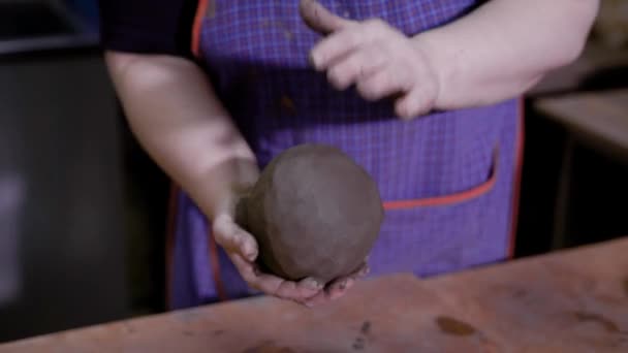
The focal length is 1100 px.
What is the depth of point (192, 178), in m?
1.40
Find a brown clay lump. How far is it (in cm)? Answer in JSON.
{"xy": [313, 214], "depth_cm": 121.6}
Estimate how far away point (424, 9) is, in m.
1.44
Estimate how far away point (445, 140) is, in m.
1.52
